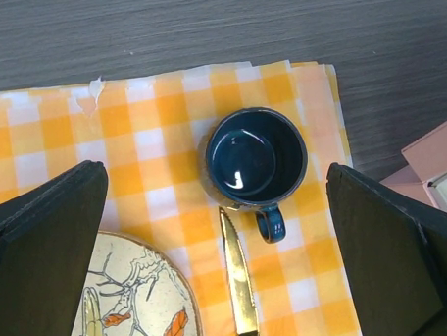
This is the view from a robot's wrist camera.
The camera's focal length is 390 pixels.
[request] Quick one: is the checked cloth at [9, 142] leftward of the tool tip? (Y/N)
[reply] Y
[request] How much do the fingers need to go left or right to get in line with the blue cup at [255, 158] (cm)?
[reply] right by 3.2
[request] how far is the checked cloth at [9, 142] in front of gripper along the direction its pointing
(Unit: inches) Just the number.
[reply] 4.5
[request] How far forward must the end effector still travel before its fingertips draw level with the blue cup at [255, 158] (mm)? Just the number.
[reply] 113
